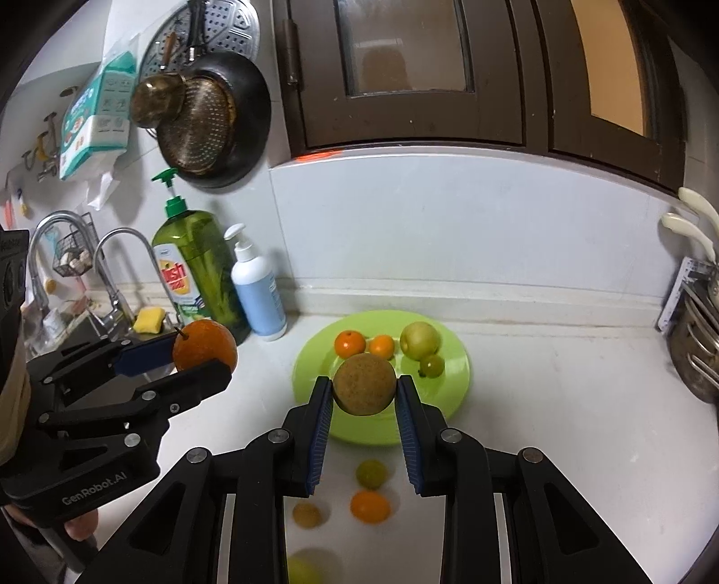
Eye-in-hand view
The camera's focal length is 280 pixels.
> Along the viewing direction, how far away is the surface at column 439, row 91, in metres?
0.296
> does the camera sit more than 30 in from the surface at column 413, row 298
no
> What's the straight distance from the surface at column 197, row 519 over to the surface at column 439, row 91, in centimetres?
46.7
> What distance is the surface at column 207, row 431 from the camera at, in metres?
0.292
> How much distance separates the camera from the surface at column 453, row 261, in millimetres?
382
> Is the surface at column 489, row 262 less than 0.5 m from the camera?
yes
